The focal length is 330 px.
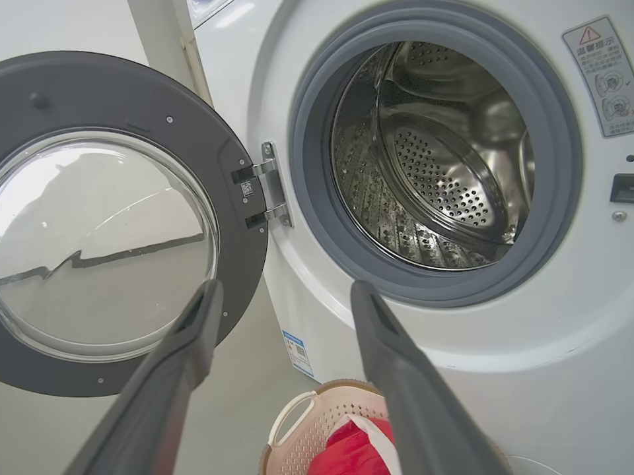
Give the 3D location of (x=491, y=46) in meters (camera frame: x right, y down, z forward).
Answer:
(0.136, -0.150, 0.265)

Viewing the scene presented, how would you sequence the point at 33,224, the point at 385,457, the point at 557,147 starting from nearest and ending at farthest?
the point at 557,147 < the point at 33,224 < the point at 385,457

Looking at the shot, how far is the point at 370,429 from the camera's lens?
459mm

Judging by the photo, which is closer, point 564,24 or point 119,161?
point 564,24

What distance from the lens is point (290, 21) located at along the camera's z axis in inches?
14.34

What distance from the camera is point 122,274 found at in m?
0.380

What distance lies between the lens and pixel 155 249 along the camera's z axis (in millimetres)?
399

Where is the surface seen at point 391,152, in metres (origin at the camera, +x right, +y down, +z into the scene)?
(0.154, -0.176, 0.694)

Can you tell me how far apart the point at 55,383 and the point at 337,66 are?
0.518 m

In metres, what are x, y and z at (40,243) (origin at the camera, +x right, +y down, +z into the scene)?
(-0.312, 0.007, 0.325)

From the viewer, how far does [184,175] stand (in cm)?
40.7

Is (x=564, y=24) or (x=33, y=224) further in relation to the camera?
(x=33, y=224)

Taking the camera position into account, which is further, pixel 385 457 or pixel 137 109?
pixel 385 457

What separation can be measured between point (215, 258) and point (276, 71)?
0.875 feet

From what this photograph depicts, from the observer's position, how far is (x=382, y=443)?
0.437 meters

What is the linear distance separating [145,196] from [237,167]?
134 mm

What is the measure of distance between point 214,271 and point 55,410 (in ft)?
1.913

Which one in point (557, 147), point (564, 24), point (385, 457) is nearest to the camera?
point (564, 24)

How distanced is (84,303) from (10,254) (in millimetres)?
96

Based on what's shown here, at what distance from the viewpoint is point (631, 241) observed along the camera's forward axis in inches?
10.42

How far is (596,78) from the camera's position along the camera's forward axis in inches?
9.35

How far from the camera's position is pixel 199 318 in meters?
0.081
